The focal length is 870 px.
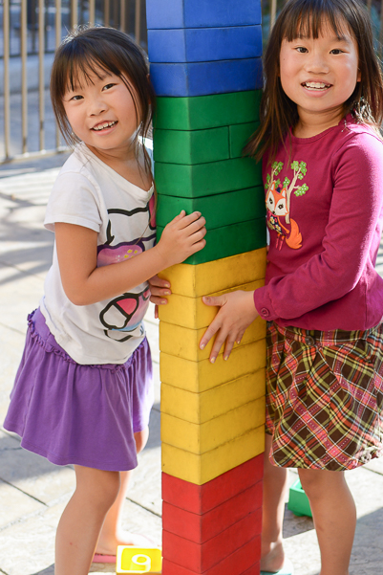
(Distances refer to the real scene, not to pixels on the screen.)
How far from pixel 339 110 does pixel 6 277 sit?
285 cm

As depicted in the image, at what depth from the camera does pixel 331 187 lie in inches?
77.9

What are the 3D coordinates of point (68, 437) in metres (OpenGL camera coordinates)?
(-0.30, -0.36, -2.14)

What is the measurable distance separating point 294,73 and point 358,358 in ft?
2.31

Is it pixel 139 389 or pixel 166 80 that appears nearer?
pixel 166 80

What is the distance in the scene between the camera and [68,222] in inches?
76.0

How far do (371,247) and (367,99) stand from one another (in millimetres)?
358

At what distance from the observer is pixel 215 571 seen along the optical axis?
7.13 ft

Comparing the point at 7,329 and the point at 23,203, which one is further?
the point at 23,203

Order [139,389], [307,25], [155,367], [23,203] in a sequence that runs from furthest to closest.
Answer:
[23,203], [155,367], [139,389], [307,25]

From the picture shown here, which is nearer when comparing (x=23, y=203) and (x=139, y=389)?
(x=139, y=389)

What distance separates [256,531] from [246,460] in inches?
8.6

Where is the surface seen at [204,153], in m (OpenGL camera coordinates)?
(0.03, 0.30, -1.95)

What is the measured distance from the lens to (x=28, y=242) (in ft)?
16.5

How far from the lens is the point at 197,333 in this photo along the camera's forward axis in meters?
2.01

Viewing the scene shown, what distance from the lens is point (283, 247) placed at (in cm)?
213

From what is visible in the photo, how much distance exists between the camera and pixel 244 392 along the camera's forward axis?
7.19ft

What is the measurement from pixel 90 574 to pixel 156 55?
148cm

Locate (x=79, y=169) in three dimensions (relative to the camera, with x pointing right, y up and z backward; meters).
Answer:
(-0.25, 0.27, -1.98)

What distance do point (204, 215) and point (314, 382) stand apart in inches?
19.8

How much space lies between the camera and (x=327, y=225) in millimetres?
1995

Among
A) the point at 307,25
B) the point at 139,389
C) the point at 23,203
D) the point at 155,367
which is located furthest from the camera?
the point at 23,203

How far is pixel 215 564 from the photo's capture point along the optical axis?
85.3 inches
